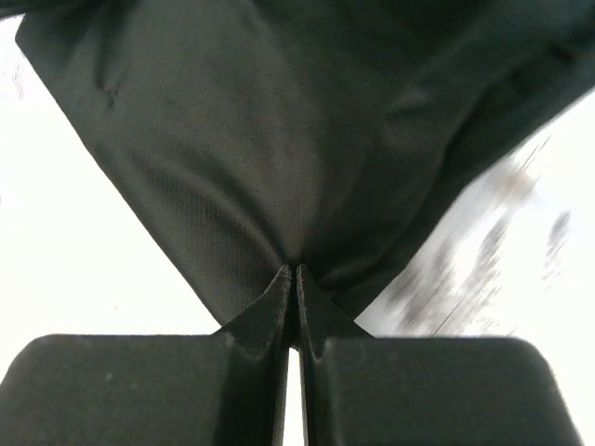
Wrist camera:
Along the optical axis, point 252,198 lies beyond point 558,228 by 5.1 cm.
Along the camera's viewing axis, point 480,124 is 12.7 cm out.
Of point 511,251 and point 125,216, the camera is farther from point 125,216.
